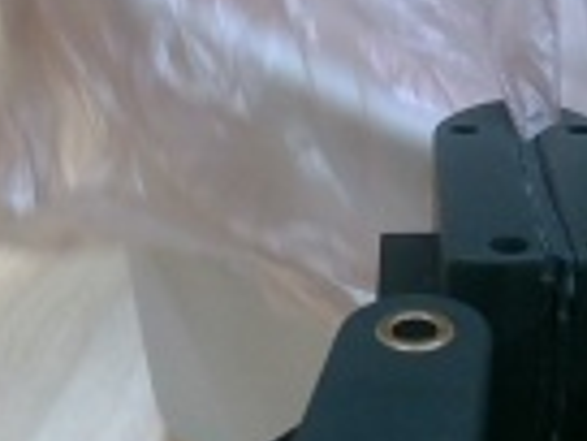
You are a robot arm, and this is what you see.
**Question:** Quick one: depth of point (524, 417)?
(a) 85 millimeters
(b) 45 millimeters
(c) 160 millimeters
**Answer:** a

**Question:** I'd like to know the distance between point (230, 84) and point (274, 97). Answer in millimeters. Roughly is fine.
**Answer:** 7 millimeters.

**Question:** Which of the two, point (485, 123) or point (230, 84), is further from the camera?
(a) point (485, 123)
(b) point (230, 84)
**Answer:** b

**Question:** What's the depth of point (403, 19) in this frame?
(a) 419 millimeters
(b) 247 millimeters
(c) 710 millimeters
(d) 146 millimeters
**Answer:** d

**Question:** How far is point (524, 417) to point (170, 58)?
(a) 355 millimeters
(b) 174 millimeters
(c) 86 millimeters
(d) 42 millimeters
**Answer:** c

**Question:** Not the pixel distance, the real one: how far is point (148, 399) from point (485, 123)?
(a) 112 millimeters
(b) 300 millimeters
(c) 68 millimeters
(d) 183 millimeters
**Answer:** d

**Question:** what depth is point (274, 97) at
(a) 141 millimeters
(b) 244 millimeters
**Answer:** a

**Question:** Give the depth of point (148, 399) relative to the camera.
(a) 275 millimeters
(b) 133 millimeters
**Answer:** a

